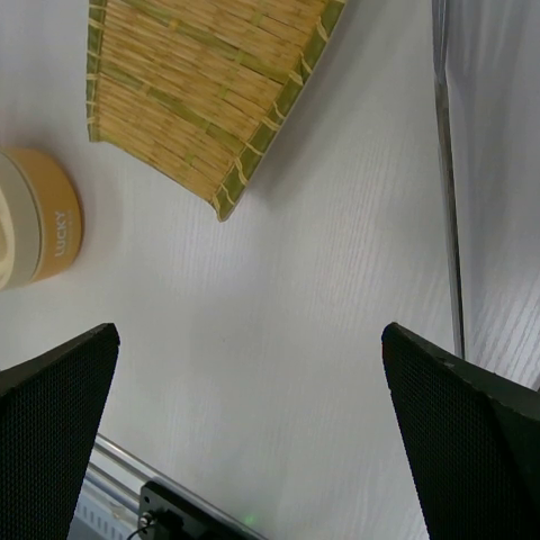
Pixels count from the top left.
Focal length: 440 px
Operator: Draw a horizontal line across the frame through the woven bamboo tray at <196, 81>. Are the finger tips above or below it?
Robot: In the frame, the finger tips are below the woven bamboo tray at <196, 81>.
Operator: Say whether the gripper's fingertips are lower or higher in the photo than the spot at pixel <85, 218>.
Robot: In the photo, the gripper's fingertips appear lower than the spot at pixel <85, 218>.
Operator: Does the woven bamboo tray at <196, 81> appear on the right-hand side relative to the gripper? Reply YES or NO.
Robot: NO
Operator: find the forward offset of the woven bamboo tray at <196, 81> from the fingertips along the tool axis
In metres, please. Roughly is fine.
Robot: About 0.18 m, forward only.
